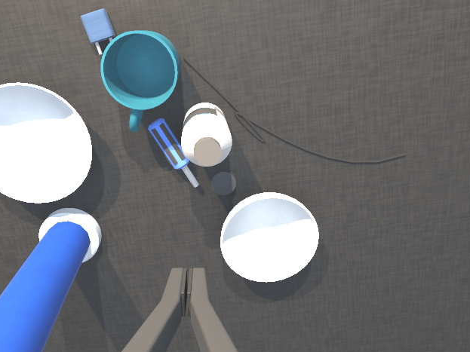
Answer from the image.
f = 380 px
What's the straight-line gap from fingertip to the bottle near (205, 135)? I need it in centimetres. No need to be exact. About 28 cm.
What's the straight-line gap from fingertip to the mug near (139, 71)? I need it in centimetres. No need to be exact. About 40 cm.
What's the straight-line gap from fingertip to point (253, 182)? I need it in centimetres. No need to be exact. About 42 cm.
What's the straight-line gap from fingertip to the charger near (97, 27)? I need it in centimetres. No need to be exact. About 41 cm.
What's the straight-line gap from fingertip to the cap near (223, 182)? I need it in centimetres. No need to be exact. About 40 cm.
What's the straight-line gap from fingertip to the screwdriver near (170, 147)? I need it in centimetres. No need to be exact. About 38 cm.
